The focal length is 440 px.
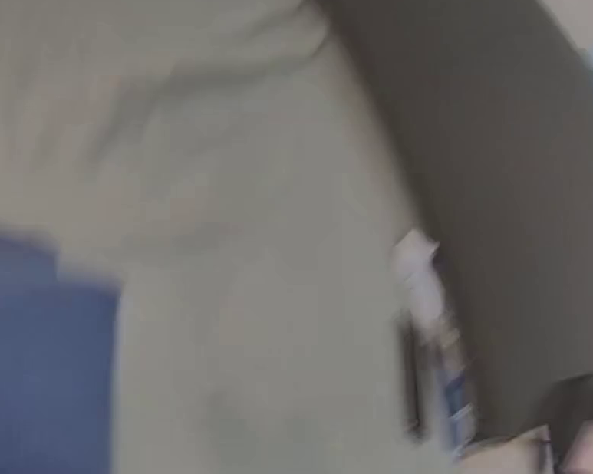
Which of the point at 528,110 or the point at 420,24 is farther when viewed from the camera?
the point at 420,24

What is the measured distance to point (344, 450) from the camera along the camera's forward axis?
0.327m

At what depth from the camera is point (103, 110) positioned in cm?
24.1

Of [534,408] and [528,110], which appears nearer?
[534,408]

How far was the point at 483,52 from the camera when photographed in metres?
0.884

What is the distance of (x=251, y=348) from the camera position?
0.273 metres

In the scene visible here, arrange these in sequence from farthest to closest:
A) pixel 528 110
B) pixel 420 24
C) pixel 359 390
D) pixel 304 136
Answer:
pixel 420 24 → pixel 528 110 → pixel 304 136 → pixel 359 390

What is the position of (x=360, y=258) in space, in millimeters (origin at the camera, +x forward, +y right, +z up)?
(534, 78, -24)

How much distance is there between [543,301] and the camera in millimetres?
737

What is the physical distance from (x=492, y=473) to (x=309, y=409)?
68.1 cm

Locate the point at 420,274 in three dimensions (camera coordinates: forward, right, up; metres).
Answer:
(0.644, 0.187, -0.051)

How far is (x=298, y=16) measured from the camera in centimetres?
89.4

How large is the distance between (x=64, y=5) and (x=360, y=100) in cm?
85.5

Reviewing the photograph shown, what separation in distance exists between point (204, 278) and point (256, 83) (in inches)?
11.69

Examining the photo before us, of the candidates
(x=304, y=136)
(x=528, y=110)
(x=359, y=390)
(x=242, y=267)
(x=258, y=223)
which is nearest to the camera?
(x=242, y=267)

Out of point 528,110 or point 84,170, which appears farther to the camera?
point 528,110

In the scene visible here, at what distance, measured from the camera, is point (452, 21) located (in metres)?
0.939

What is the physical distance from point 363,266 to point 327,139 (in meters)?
0.202

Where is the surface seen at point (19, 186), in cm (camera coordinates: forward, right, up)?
(17.0, -12.2, 2.8)

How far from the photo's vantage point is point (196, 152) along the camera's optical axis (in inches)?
12.27

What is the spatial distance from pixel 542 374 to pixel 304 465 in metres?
0.632

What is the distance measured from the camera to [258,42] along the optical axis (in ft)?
1.828

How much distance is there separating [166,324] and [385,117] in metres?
0.883
